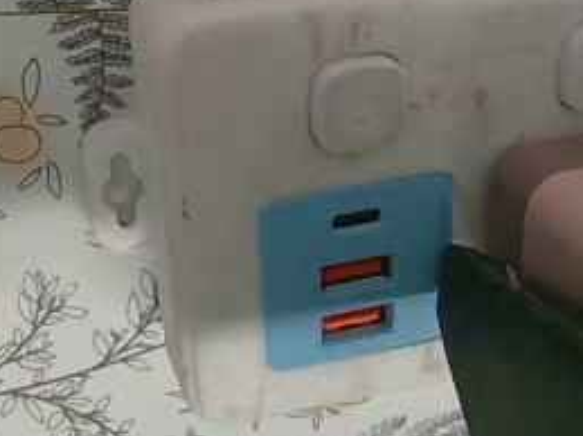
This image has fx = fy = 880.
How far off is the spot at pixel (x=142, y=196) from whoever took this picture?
approx. 16.5 cm
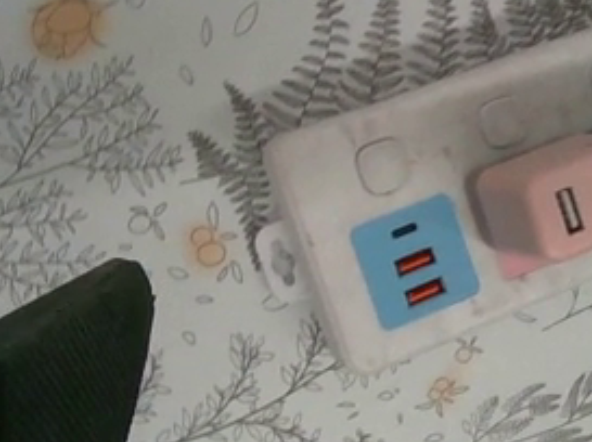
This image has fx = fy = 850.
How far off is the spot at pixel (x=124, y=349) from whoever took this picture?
approx. 14.2 cm
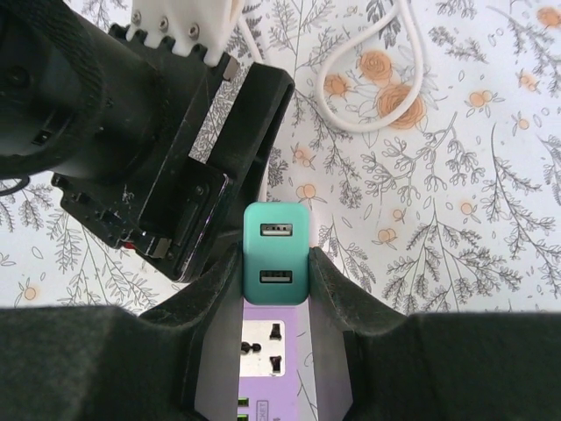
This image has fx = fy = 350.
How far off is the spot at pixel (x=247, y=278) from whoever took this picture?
approx. 13.1 cm
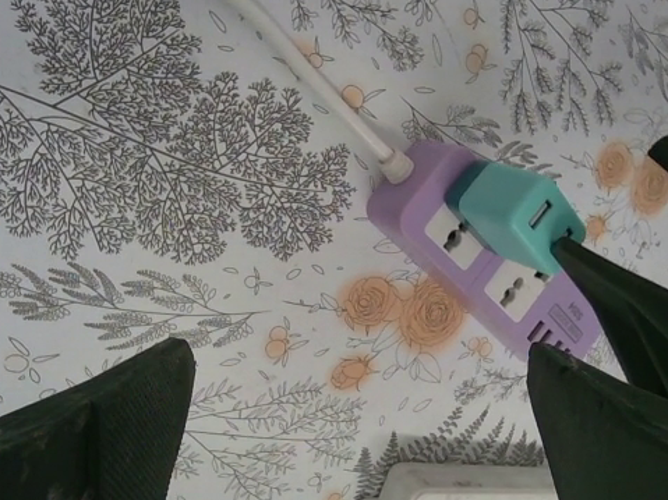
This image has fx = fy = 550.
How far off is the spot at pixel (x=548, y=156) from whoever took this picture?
approx. 29.9 cm
